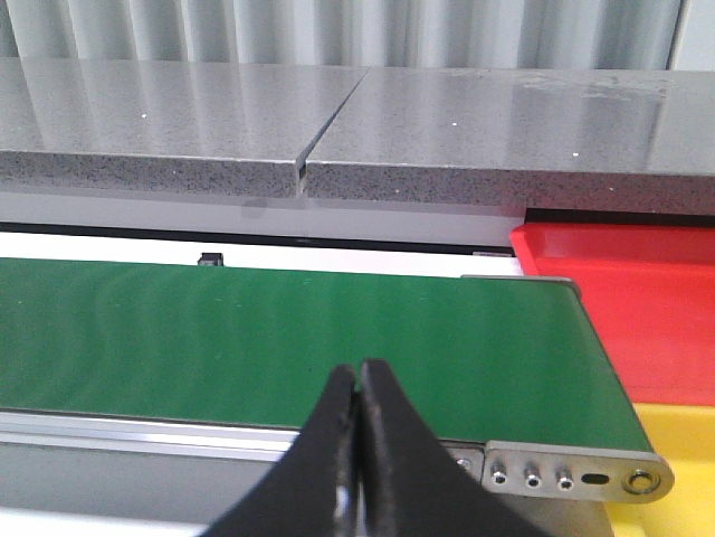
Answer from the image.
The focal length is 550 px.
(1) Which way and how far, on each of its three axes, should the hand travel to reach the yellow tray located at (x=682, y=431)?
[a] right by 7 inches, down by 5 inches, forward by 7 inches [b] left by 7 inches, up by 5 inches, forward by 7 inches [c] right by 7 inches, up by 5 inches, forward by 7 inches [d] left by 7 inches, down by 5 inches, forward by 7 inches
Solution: [a] right by 7 inches, down by 5 inches, forward by 7 inches
